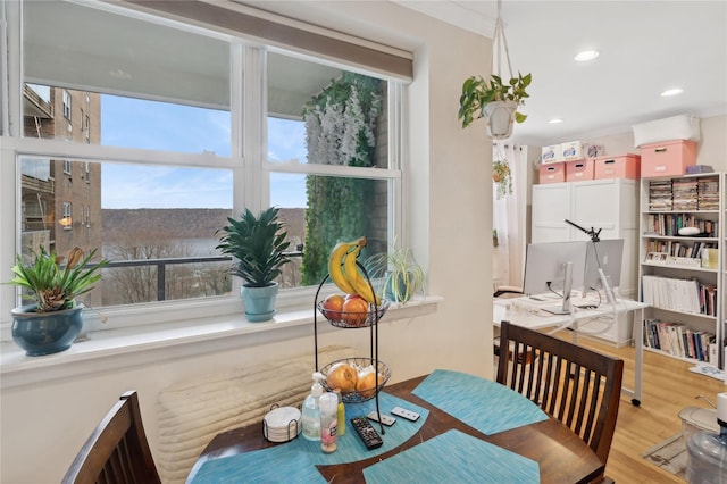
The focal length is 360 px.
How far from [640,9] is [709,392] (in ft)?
9.58

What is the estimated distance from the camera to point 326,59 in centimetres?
168

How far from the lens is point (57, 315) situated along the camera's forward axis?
1097mm

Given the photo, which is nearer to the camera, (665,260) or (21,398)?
(21,398)

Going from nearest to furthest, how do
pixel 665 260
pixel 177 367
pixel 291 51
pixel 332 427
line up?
pixel 332 427 → pixel 177 367 → pixel 291 51 → pixel 665 260

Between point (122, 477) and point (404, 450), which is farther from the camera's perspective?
point (404, 450)

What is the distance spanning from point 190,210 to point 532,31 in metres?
2.08

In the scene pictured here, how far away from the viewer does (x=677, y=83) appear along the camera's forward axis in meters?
2.85

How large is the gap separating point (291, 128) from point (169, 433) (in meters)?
1.31

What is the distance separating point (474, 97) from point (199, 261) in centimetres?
139

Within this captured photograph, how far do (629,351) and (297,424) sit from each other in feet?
13.3

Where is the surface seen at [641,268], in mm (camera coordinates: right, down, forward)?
(2986, 287, 3910)

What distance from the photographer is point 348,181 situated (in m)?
1.89

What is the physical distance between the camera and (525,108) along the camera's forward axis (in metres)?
3.49

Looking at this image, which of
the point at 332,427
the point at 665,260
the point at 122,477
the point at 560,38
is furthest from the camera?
the point at 665,260

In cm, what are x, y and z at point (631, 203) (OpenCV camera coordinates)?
(285, -41, 387)

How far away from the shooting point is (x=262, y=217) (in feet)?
4.64

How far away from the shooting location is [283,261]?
1.51 m

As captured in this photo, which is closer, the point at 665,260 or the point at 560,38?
the point at 560,38

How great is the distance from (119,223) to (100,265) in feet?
0.72

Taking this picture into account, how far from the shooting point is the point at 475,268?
2021 mm

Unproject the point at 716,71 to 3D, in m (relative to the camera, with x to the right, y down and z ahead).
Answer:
(2.56, -1.24, 2.63)

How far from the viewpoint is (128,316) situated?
138 cm
